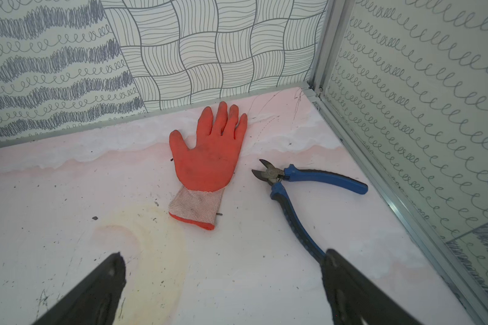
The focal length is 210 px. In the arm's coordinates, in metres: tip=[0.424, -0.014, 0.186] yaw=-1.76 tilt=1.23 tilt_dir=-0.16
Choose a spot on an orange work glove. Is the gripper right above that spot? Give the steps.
Orange work glove: at (208, 156)
Where the gripper would land: (233, 317)
Gap right in the image ≈ -0.030 m
Gap up in the image ≈ 0.185 m
Image right, in the arm's axes = (cos(yaw), sin(yaw)) = (cos(-1.76), sin(-1.76)) = (-0.188, -0.982)
Image up, in the arm's axes = (-sin(yaw), cos(yaw)) = (0.982, -0.188)
Move = gap right · image right + gap up · image up = -0.030 · (-0.188, -0.982) + 0.185 · (0.982, -0.188) = (0.187, -0.005) m
Target = tip + move = (0.424, -0.014) + (0.187, -0.005) = (0.611, -0.019) m
Distance to move = √(0.187² + (-0.005)²) = 0.187 m
Lined up (within 0.02 m)? 0.187 ≥ 0.02, so no
